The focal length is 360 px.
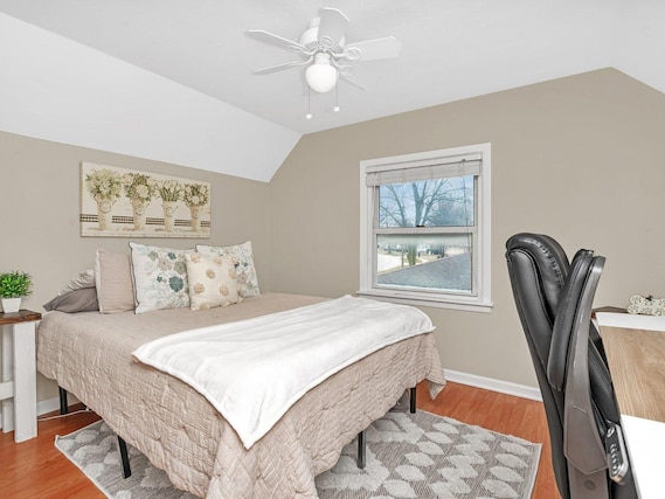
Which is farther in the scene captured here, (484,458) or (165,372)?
(484,458)

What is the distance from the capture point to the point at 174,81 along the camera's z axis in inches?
108

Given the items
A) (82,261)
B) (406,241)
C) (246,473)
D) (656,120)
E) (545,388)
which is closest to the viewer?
(545,388)

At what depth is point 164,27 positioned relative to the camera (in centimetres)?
206

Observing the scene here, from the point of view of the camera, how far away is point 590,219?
255cm

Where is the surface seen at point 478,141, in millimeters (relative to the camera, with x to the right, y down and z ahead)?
(1222, -898, 2984)

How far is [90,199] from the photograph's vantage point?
9.12 ft

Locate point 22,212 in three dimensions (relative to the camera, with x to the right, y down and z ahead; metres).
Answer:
(-2.09, -0.25, 2.47)

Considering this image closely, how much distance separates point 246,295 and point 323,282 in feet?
3.31

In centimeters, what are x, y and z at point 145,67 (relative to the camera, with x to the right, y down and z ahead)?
(-130, -127, 253)

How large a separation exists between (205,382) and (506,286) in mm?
2412

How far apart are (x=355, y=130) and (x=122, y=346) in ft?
9.21

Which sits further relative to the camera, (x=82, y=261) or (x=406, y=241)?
(x=406, y=241)

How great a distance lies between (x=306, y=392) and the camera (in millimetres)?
1445

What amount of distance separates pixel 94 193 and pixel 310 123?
2.02m

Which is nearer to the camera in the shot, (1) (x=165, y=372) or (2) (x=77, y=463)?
(1) (x=165, y=372)

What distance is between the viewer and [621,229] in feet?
8.02

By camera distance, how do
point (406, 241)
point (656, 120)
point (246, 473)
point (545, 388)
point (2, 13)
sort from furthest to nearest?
point (406, 241) > point (656, 120) > point (2, 13) > point (246, 473) > point (545, 388)

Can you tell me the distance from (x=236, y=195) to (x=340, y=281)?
1.46 m

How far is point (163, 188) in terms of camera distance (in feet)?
10.6

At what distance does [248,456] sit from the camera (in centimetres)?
122

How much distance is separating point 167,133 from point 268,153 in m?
1.13

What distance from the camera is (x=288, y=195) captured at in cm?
418
